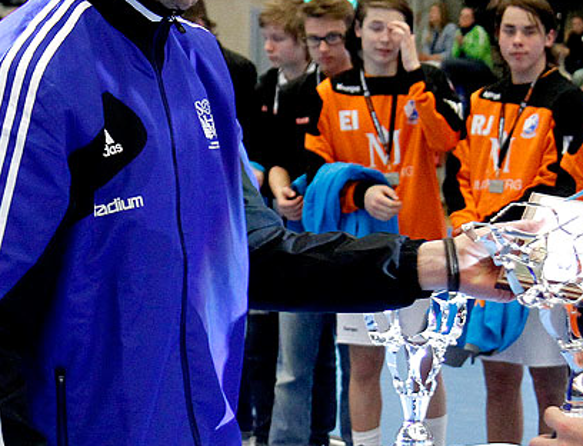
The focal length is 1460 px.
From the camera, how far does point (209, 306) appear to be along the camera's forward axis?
2.02 m

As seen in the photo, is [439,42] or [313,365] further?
[439,42]

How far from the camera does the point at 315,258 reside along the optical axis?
2.31 meters

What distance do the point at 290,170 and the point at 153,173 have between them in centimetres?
409

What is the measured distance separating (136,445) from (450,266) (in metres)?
0.66

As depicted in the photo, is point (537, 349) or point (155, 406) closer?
point (155, 406)

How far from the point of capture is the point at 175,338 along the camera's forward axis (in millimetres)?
1944

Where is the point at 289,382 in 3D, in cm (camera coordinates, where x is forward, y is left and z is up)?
(554, 1, -60)

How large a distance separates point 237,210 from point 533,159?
3.41 meters

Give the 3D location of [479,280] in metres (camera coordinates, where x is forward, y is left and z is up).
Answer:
(2.36, -0.30, -0.09)

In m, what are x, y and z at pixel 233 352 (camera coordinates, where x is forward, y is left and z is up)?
(2.13, 0.08, -0.19)

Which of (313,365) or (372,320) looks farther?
(313,365)

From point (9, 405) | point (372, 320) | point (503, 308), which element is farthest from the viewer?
point (503, 308)

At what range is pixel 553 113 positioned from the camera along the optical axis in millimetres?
5382

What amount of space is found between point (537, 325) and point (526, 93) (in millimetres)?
917

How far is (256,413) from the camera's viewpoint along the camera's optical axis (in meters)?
5.93

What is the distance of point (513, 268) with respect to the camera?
2.33 metres

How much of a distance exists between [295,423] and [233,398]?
3.40 metres

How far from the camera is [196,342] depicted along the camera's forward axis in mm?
1980

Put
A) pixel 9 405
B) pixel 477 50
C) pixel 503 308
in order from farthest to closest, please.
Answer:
pixel 477 50, pixel 503 308, pixel 9 405

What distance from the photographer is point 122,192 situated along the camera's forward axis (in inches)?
74.3

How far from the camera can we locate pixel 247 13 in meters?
15.5

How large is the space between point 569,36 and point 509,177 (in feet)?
25.1
